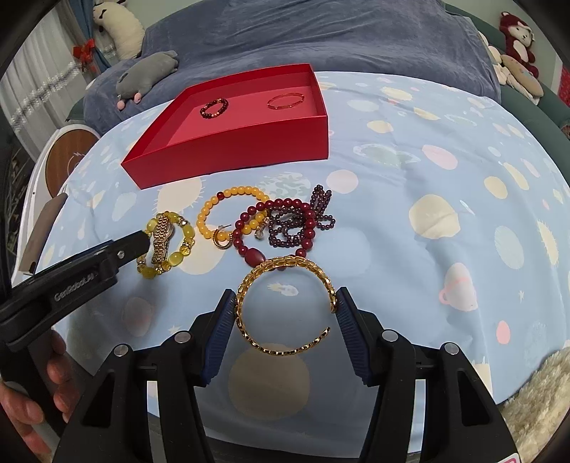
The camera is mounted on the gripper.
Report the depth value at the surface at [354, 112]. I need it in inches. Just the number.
10.4
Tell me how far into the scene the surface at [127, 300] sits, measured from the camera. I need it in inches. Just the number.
6.3
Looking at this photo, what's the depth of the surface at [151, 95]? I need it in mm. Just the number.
772
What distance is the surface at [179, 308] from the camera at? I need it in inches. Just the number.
5.9
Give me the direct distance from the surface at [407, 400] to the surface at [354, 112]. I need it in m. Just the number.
0.320
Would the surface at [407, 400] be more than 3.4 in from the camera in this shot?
Nope
